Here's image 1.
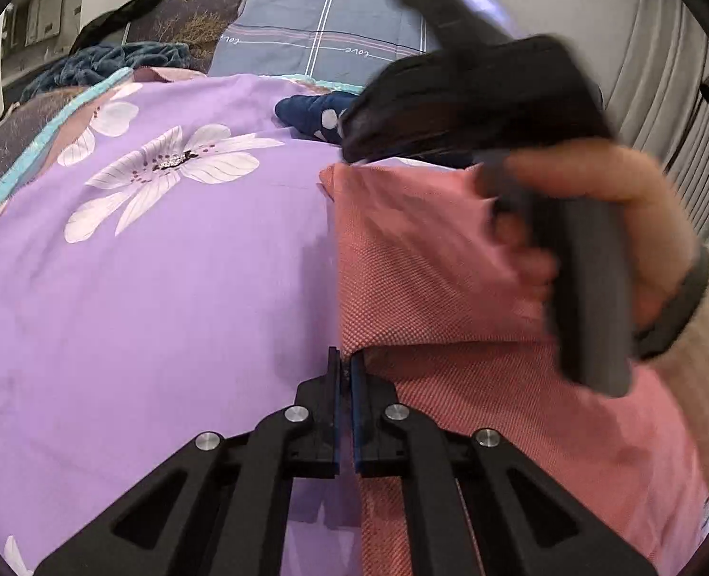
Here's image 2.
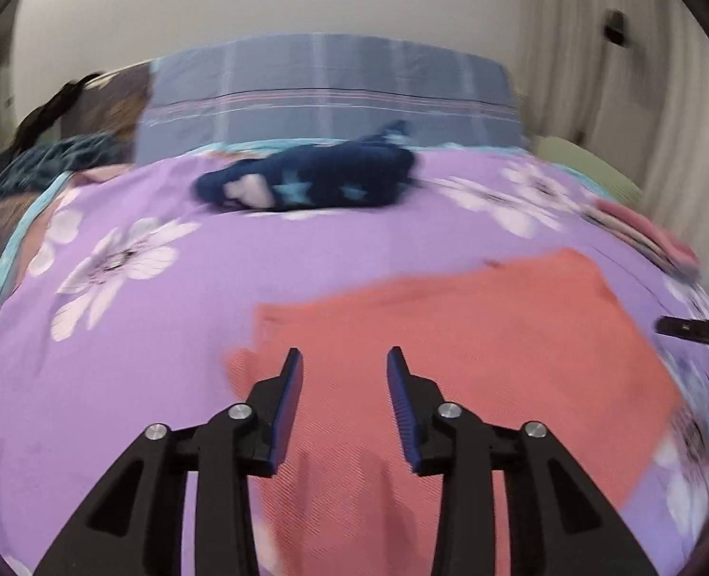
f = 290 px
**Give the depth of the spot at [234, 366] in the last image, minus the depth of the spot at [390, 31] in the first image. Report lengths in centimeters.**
-44.1 cm

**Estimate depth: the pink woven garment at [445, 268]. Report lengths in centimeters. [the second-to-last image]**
15.3 cm

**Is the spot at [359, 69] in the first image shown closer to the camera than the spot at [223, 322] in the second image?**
nope

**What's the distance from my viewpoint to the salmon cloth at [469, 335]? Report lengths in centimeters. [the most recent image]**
22.4 cm

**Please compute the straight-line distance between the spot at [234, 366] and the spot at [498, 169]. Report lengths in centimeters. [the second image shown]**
74.5 cm

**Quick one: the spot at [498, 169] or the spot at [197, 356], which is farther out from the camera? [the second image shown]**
the spot at [498, 169]

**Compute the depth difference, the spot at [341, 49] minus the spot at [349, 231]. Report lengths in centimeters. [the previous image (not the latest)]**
45.0 cm

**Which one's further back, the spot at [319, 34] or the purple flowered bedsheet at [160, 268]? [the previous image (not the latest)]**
the spot at [319, 34]

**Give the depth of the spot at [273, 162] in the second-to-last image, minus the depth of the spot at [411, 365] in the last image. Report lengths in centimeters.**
3.8 cm

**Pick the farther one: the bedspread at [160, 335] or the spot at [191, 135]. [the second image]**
the spot at [191, 135]

